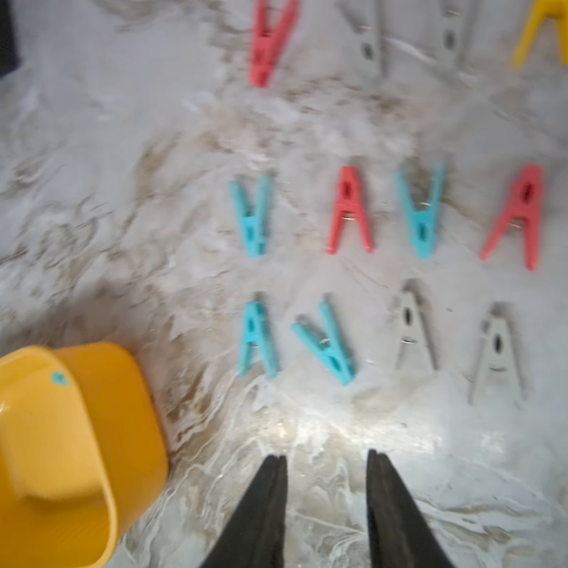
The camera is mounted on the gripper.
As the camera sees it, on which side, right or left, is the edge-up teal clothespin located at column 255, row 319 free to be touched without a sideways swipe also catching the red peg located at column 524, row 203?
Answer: Left.
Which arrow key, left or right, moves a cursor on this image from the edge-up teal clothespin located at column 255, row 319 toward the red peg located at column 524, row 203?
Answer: Right.
